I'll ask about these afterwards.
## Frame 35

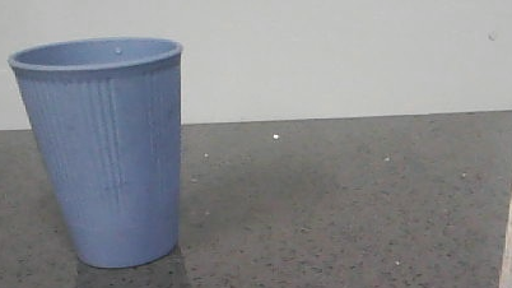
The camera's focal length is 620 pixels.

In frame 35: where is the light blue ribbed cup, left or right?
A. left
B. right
A
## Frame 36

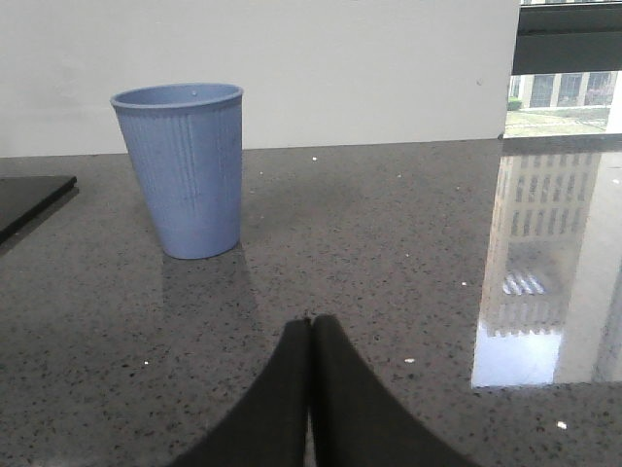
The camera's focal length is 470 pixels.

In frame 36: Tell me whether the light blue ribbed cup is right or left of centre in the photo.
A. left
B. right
A
